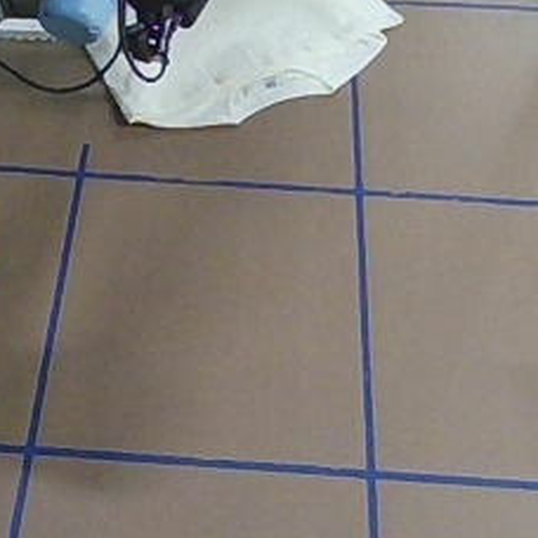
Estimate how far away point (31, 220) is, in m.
1.202
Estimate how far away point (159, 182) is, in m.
1.243
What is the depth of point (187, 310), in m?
1.126
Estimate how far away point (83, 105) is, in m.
1.323
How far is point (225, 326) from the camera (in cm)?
111.1
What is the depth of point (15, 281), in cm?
115.0
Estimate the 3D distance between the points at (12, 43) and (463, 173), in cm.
72.7
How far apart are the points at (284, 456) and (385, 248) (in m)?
0.326
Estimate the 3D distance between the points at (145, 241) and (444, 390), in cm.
43.0
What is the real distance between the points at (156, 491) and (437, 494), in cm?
31.9
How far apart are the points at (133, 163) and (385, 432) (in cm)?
51.1
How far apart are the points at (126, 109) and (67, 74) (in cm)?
12.6
